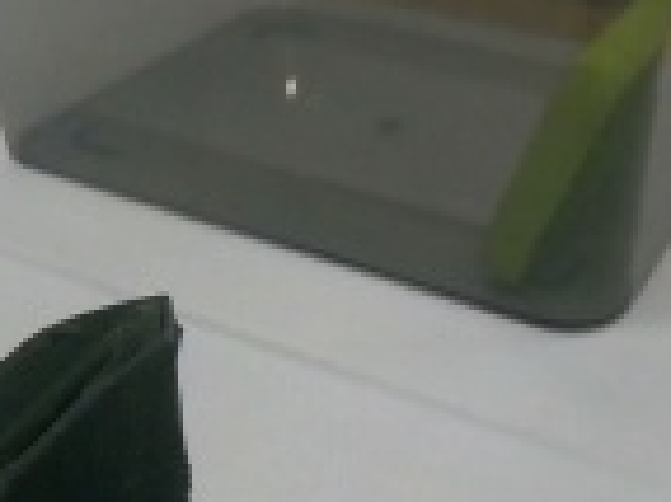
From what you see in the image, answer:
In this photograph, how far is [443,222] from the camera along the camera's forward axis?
274mm

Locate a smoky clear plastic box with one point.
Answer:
(344, 39)

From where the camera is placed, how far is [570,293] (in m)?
0.27

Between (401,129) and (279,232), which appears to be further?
(279,232)

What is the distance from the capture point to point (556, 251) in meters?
0.26

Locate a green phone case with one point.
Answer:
[574, 138]

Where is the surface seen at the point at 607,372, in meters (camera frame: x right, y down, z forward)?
(0.071, 0.032, 0.259)

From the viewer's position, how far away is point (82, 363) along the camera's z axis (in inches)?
3.23

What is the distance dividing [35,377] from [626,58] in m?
0.18

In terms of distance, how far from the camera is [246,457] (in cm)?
24.2

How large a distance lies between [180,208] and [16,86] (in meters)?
0.07

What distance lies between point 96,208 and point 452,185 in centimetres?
12.9

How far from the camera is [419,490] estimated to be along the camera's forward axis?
0.23 m

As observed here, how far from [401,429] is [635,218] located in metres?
0.08

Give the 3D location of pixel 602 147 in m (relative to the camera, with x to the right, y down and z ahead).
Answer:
(0.065, -0.025, 0.240)

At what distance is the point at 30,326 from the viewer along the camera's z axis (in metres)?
0.29

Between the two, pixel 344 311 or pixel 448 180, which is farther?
pixel 344 311

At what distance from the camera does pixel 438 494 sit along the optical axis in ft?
0.75

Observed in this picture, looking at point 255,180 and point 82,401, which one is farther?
point 255,180
